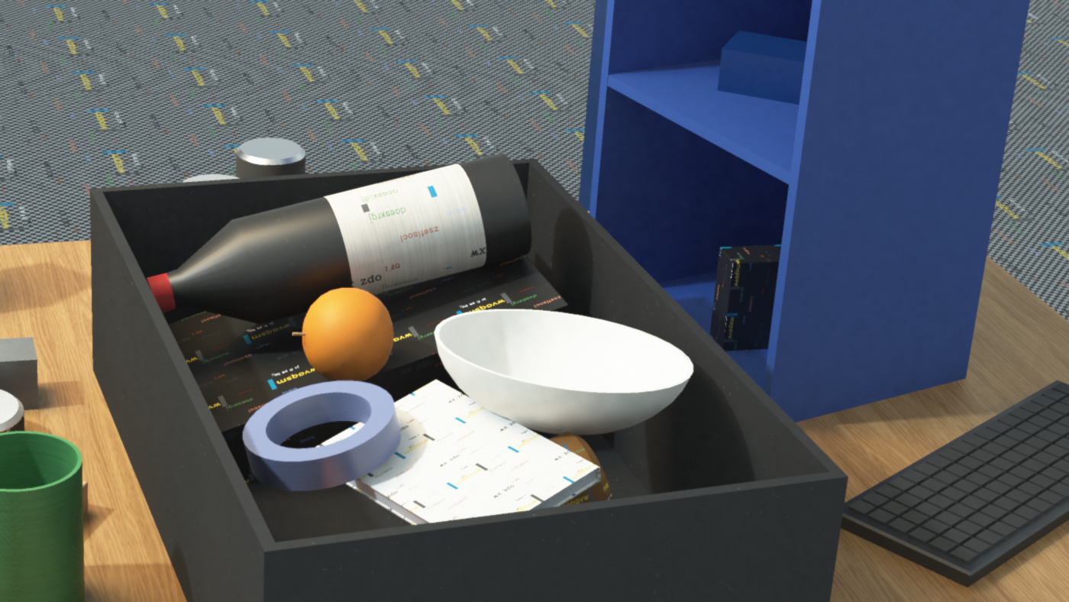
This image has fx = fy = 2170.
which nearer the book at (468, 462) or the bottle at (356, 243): The book
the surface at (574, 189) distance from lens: 4.93 m
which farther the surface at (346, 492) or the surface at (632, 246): The surface at (632, 246)
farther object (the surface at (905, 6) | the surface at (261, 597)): The surface at (905, 6)
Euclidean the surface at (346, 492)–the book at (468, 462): 0.24 m
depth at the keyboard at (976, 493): 1.76 m
